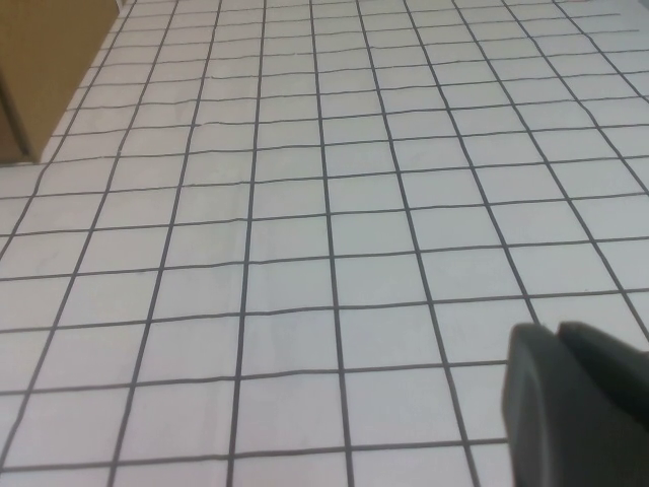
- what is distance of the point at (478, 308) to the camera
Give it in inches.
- Roughly 11.8 inches
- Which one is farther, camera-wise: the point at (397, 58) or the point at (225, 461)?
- The point at (397, 58)
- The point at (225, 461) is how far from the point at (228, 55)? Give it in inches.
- Roughly 16.0 inches
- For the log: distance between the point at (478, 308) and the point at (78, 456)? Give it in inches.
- Roughly 7.5 inches
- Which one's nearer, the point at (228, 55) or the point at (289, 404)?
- The point at (289, 404)
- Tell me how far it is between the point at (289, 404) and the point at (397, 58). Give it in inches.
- Roughly 14.1 inches
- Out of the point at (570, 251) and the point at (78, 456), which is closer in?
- The point at (78, 456)
